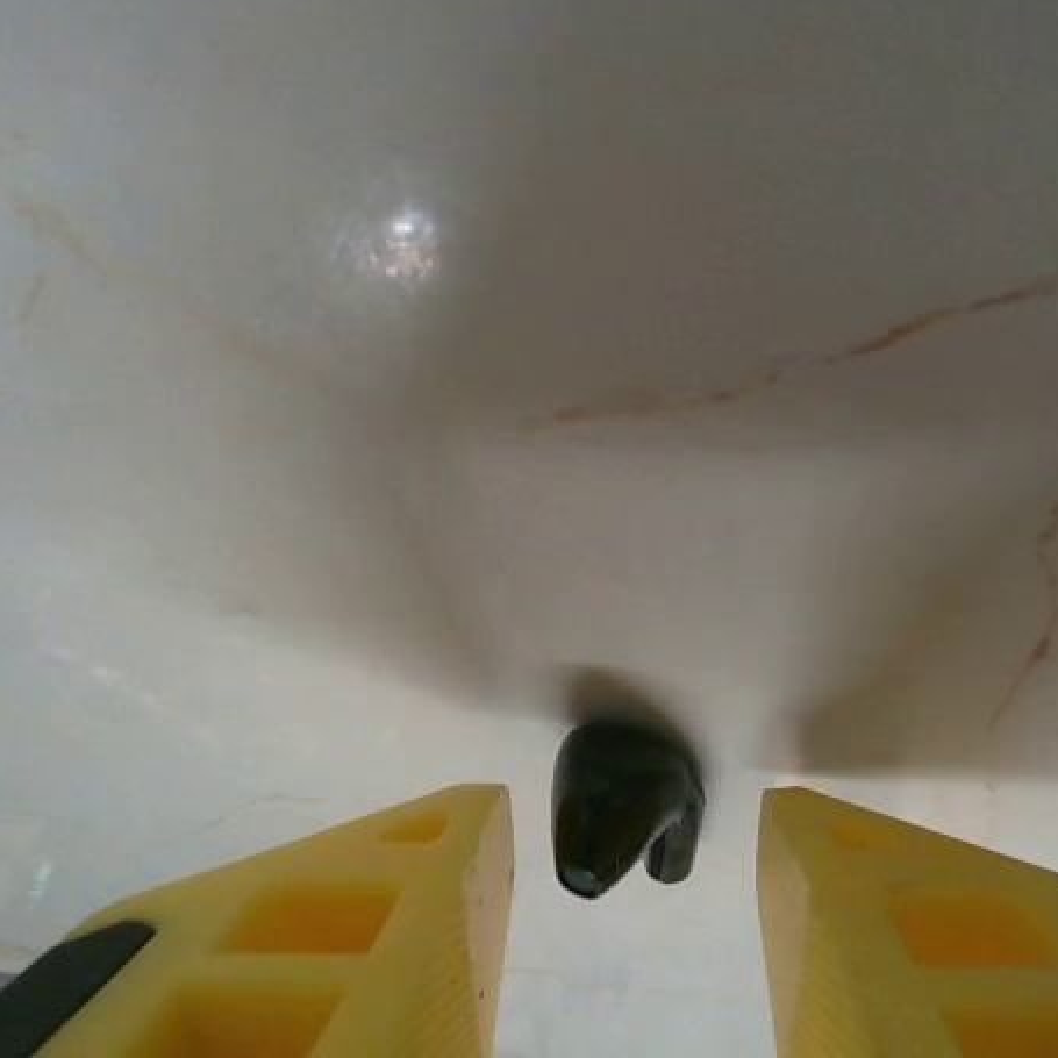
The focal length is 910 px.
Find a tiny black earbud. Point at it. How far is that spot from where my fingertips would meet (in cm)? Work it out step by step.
Where the fingertips would meet: at (636, 827), depth ~ 9.4 cm
Tiny black earbud: at (610, 791), depth ~ 8.9 cm
Forward = object depth - fingertip depth = 8.9 - 9.4 = -0.5 cm
Right of the fingertips ~ -0.3 cm
Down from the fingertips ~ -0.5 cm
Total distance = sqrt(forward**2 + right**2 + down**2) = sqrt((-0.5)**2 + (-0.3)**2 + (-0.5)**2) = 0.8 cm
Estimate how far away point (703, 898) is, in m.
0.128
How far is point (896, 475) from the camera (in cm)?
6.5
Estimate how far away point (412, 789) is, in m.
0.119
